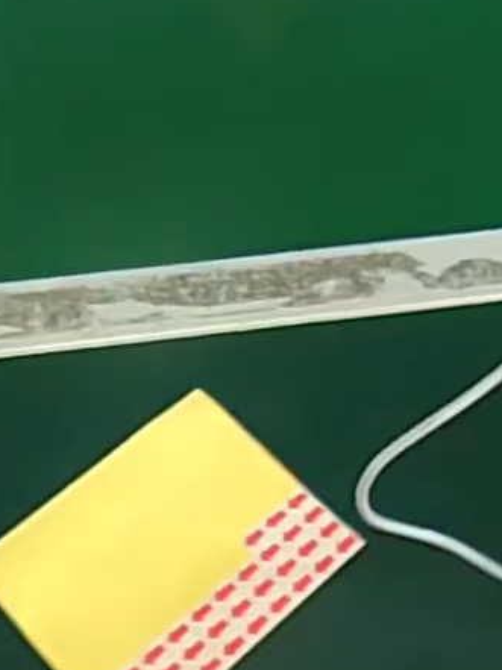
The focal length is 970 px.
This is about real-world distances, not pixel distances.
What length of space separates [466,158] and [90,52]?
10.02 inches

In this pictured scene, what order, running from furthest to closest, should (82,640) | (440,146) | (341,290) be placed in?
(440,146) → (341,290) → (82,640)

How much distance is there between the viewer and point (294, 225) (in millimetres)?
648

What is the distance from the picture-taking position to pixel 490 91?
0.609 meters

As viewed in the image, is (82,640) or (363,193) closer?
(82,640)

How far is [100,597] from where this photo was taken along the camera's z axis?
391mm

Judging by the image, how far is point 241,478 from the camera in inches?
16.11

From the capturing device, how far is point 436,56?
0.630m

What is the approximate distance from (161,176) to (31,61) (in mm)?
111

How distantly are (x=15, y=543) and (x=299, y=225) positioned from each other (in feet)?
1.090

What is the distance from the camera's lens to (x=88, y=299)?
1.465 ft

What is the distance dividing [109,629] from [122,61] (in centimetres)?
40.4

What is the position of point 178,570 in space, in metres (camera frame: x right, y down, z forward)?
(-0.031, 0.100, 0.402)

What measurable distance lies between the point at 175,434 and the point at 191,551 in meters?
0.050

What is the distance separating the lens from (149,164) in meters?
0.659

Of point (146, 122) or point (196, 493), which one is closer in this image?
point (196, 493)

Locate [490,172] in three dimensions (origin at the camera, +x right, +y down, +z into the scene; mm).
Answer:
(145, -98, 601)

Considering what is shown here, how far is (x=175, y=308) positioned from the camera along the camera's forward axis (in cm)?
44.7

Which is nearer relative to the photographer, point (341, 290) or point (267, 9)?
point (341, 290)

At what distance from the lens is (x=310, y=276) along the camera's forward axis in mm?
455

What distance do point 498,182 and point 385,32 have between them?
12.9 centimetres

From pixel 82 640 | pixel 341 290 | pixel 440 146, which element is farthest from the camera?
pixel 440 146

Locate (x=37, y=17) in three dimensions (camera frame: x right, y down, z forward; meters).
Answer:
(-0.139, -0.206, 0.646)
